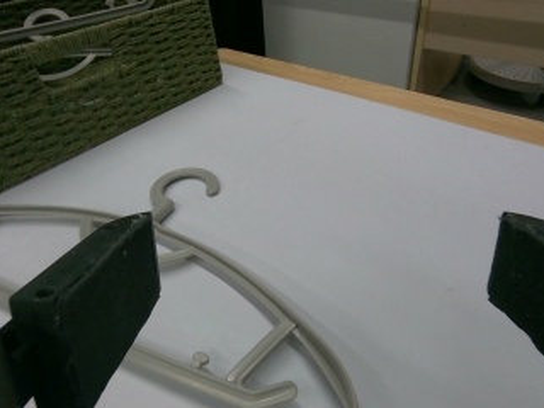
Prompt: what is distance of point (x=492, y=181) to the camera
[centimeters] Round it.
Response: Roughly 33 centimeters from the viewpoint.

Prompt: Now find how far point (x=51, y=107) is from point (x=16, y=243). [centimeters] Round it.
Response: Looks like 15 centimeters.

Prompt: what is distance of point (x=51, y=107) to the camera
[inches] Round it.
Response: It's 16 inches away.

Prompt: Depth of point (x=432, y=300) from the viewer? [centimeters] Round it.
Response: I'd estimate 24 centimeters.

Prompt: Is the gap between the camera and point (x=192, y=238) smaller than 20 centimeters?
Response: No

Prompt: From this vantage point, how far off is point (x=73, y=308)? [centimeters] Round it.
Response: About 6 centimeters from the camera.

